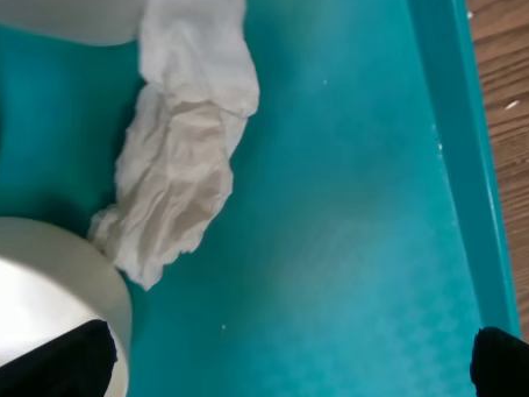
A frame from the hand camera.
Is the teal plastic tray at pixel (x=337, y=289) inside 9 cm of the manipulator's finger tips?
A: No
B: Yes
A
Robot, how far are your fingertips from the white napkin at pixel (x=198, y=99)?
A: 10 cm
B: 18 cm
A
